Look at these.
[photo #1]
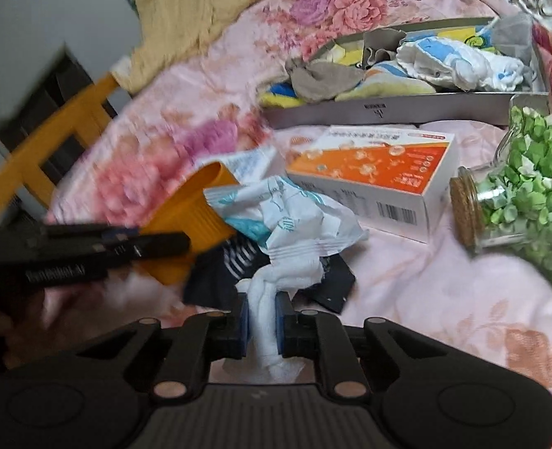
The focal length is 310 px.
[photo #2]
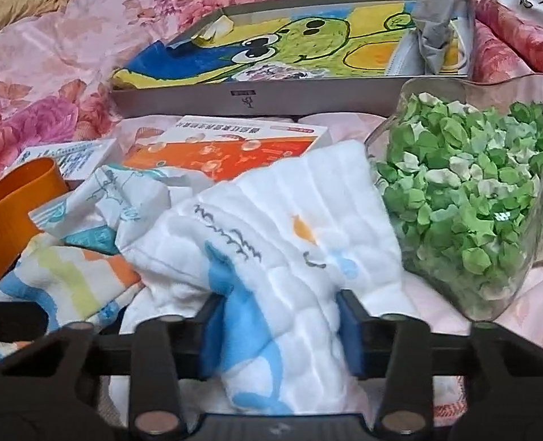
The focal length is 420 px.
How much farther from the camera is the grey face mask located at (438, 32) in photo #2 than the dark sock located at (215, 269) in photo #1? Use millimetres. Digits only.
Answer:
64
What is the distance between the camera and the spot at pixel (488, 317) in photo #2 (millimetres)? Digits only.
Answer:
179
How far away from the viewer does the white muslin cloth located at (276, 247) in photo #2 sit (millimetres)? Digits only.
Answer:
135
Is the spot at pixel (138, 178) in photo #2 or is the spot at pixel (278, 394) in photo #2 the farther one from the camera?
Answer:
spot at pixel (138, 178) in photo #2
